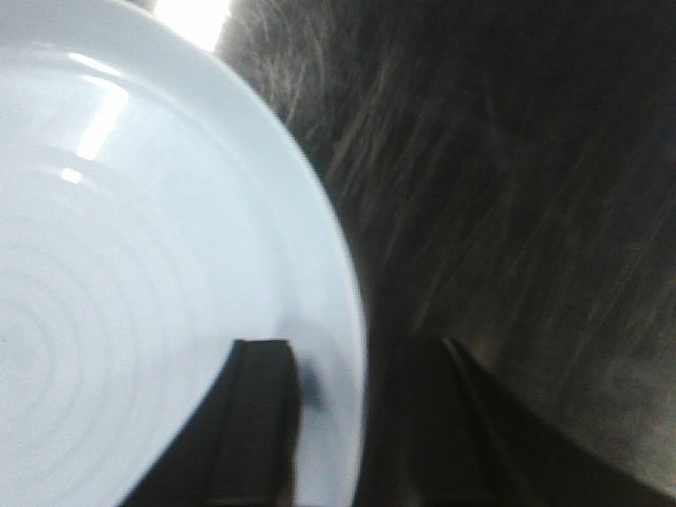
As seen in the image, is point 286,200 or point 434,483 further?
point 286,200

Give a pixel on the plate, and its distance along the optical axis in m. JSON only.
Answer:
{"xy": [149, 263], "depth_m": 0.189}

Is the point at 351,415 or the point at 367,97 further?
the point at 367,97

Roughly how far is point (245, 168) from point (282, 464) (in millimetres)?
84

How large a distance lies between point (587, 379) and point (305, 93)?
106mm

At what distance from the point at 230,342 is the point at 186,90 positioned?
0.073 m

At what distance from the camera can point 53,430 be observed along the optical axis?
16.6 centimetres

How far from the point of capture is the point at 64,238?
0.178m

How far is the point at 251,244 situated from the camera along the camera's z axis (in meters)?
0.152

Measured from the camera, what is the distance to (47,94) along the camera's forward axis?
0.158m

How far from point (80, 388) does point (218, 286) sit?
0.189 ft

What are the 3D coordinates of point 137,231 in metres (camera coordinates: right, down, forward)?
(-0.071, -0.002, 0.189)

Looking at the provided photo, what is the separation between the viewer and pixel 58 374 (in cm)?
17.3

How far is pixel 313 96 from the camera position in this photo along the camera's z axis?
0.496 feet

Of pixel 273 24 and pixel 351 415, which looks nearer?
pixel 351 415

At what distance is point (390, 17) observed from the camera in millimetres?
152

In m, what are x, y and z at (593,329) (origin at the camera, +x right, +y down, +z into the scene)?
(0.063, 0.023, 0.132)

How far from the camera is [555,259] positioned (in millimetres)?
136
